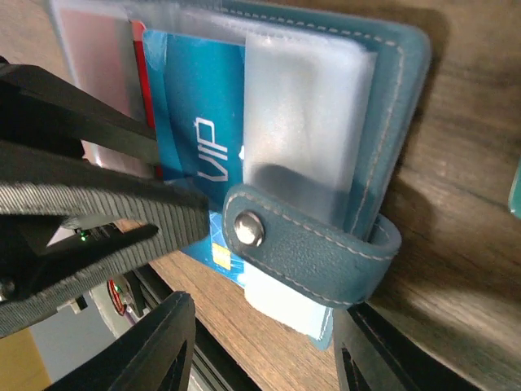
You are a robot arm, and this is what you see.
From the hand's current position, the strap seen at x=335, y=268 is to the right.
